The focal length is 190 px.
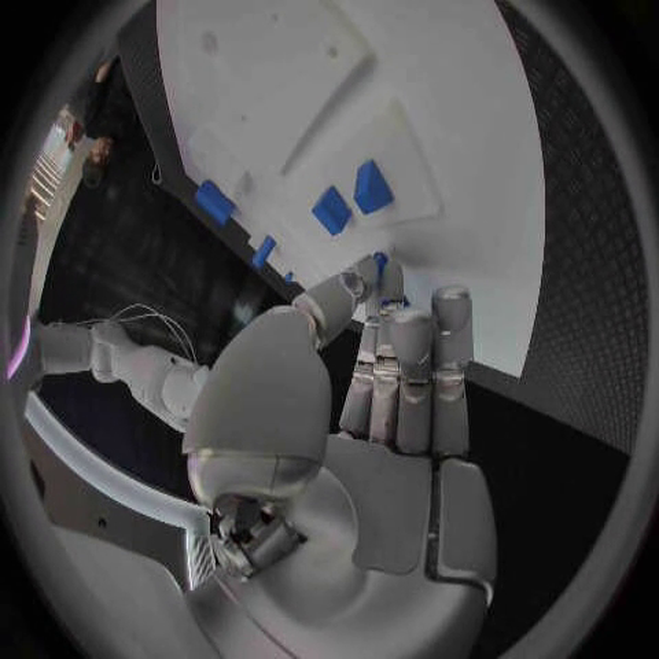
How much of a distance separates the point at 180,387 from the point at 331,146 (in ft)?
1.10

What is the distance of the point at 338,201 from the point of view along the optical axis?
0.350 ft

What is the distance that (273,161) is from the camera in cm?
11.3

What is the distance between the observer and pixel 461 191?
6.6 centimetres

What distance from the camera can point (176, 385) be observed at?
0.24m

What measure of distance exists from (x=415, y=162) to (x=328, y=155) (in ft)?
0.18

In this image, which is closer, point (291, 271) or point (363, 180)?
point (363, 180)

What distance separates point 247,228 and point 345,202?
24.2cm

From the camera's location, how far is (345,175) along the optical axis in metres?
0.10

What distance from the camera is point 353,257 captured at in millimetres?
171

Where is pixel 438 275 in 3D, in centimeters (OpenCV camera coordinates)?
(7.7, -3.2, 11.9)

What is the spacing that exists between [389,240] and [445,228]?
1.71 inches

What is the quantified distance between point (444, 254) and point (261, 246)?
206 millimetres

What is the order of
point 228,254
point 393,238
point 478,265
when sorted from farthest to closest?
point 228,254
point 393,238
point 478,265

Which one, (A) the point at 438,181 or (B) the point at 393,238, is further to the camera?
(B) the point at 393,238

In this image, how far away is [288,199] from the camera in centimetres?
15.4

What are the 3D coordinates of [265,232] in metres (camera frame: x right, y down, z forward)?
(-0.095, -0.111, 0.241)

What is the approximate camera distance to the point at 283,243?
0.23m

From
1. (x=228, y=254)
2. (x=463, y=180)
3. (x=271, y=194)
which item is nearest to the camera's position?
(x=463, y=180)

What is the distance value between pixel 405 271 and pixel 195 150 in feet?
0.71

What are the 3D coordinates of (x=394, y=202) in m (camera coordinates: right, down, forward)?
(0.034, -0.056, 0.089)

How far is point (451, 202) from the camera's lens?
7.4 cm
